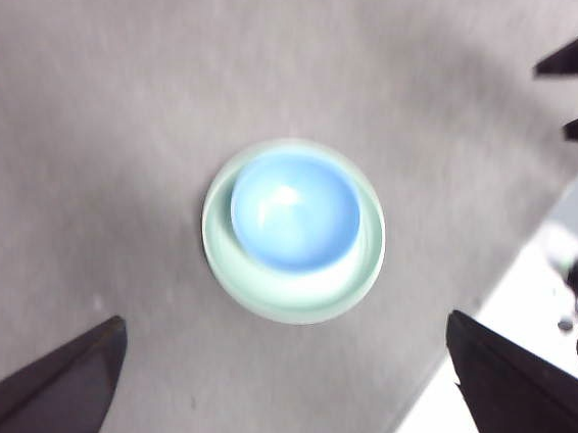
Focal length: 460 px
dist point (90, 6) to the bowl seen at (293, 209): 387 mm
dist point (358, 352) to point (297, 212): 167 mm
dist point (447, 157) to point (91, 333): 559 mm
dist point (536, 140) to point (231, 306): 464 mm
